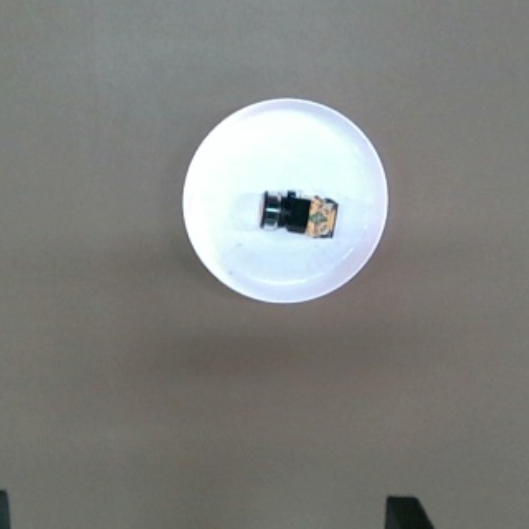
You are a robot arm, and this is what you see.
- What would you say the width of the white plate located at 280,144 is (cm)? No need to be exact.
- About 18 centimeters, judging by the image.
